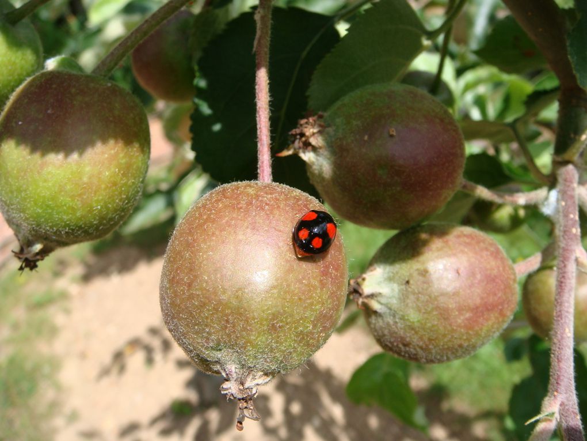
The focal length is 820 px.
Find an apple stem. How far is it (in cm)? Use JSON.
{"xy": [506, 196], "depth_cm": 13.9}
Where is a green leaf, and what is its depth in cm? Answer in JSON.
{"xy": [237, 94], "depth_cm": 14.1}
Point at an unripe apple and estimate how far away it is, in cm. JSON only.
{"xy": [250, 286], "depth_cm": 9.9}
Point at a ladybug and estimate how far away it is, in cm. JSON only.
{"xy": [314, 233], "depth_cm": 10.0}
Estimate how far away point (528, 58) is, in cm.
16.2
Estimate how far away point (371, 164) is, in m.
0.117
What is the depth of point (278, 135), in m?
0.139
